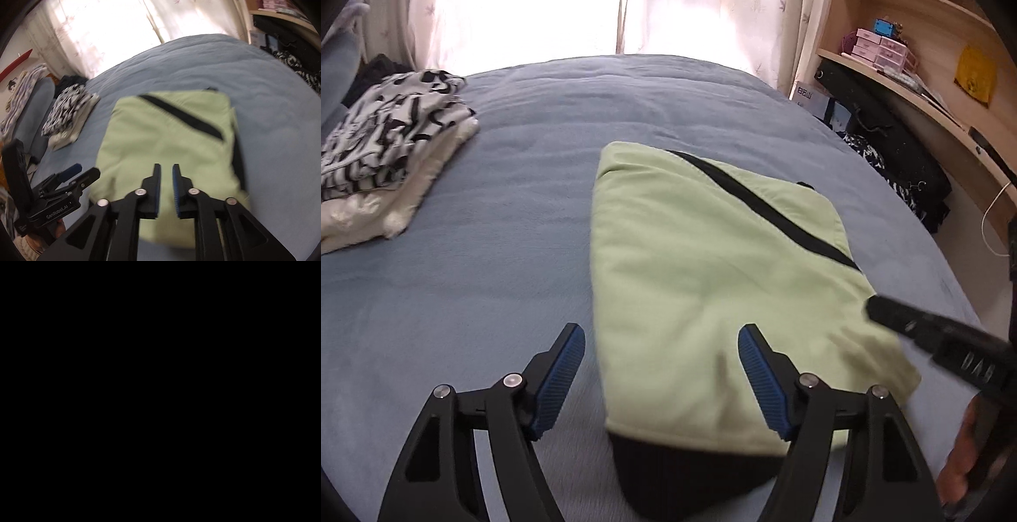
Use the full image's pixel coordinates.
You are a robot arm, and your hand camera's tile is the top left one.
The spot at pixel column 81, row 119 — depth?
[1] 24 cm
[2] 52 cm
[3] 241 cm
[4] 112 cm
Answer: [2] 52 cm
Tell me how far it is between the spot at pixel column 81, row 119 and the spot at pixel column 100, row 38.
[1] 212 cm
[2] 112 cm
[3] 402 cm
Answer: [2] 112 cm
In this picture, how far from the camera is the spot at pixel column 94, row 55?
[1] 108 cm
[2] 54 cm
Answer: [1] 108 cm
